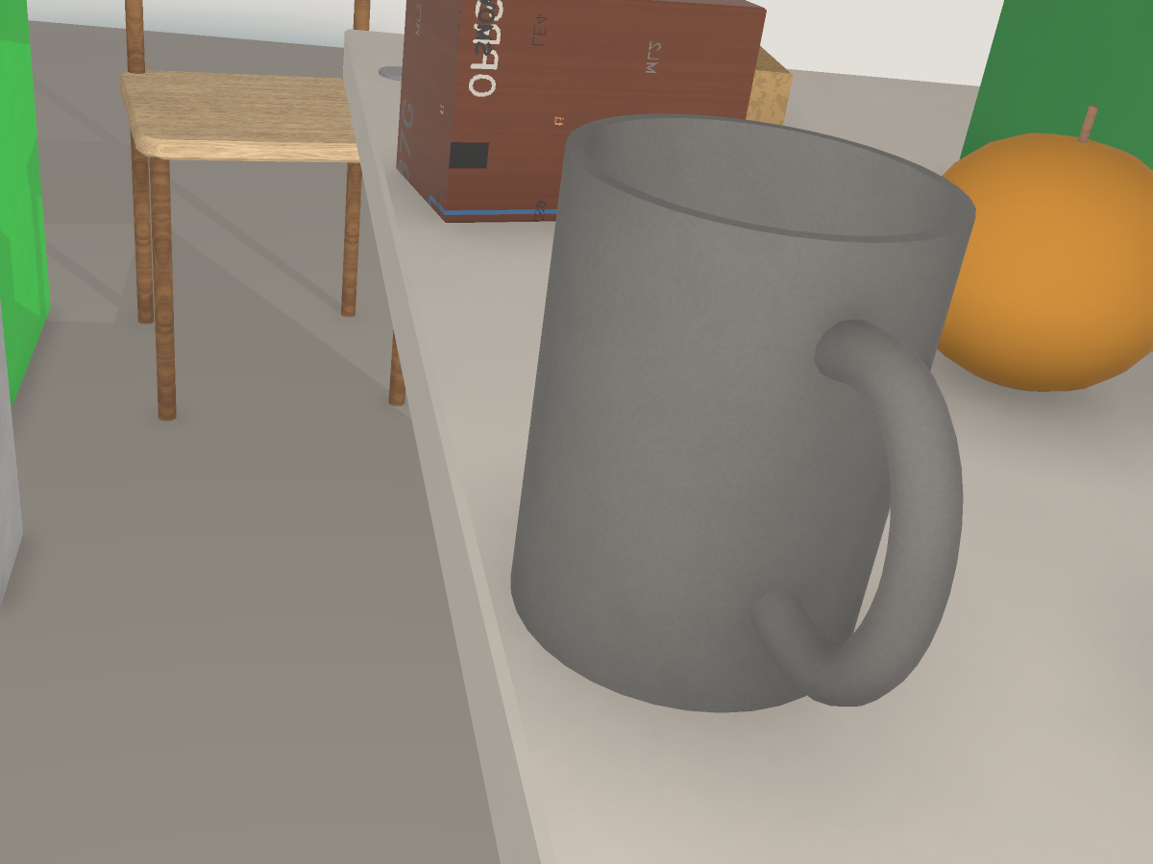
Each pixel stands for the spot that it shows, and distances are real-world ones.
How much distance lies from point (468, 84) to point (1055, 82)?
24.3 cm

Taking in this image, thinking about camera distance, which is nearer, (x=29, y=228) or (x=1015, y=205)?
(x=1015, y=205)

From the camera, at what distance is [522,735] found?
21.3 centimetres

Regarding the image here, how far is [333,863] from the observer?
4.066 feet

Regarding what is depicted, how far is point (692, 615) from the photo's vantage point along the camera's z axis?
0.214m

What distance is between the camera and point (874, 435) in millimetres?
205

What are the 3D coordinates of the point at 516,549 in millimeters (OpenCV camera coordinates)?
(-12, 23, 244)

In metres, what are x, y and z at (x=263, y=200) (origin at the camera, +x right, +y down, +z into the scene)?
(-0.755, -0.560, 2.960)

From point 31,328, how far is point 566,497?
2100 millimetres

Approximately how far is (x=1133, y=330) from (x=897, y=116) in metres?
0.396

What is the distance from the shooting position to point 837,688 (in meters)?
0.189

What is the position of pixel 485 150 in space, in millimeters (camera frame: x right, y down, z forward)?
(-32, -99, 432)

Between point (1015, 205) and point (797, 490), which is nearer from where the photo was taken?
point (797, 490)

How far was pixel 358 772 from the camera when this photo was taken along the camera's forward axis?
135.4cm

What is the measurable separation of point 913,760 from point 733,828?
0.041m

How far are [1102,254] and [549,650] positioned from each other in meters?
0.195

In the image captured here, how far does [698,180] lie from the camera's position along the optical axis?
0.245 metres

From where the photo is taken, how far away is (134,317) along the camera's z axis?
2.296 metres

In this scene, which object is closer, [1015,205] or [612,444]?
[612,444]

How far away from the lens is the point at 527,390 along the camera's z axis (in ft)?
1.085

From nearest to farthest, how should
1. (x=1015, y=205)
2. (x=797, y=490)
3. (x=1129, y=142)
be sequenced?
(x=797, y=490)
(x=1015, y=205)
(x=1129, y=142)

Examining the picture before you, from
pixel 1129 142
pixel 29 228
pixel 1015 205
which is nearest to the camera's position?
pixel 1015 205

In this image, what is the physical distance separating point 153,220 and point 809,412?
1.780 meters
